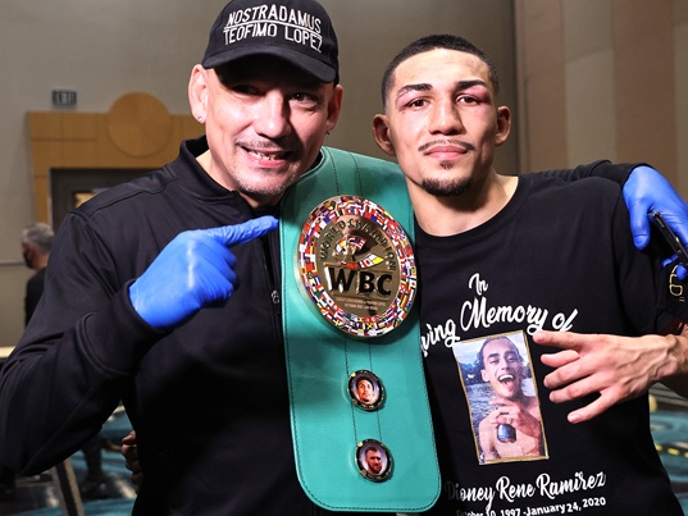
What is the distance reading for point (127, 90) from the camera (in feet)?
32.5

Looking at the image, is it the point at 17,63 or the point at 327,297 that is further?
the point at 17,63

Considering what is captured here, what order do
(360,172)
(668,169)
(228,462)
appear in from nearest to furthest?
(228,462)
(360,172)
(668,169)

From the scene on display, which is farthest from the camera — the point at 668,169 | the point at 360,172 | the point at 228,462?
the point at 668,169

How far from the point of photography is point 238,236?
1.21m

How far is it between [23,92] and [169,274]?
924 centimetres

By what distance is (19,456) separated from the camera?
45.1 inches

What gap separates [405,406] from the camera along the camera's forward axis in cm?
138

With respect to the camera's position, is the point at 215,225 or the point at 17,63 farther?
the point at 17,63

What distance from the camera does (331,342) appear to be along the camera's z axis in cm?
137

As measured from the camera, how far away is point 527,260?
5.10ft

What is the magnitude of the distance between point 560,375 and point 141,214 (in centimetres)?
71

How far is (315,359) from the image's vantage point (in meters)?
1.35

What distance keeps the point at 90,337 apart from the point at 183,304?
0.13 m

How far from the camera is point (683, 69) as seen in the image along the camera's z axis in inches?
348

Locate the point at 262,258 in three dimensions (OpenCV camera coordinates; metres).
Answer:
(-0.14, 0.00, 1.38)

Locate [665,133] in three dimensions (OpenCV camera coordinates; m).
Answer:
(3.60, -1.39, 9.12)

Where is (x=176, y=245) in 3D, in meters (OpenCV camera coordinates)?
(-0.23, -0.02, 1.14)

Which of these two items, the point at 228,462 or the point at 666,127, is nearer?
the point at 228,462

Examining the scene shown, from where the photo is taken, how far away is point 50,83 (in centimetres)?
955

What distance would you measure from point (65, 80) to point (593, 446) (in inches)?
364

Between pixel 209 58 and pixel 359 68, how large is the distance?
9.73 meters

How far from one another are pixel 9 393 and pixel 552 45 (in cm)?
1063
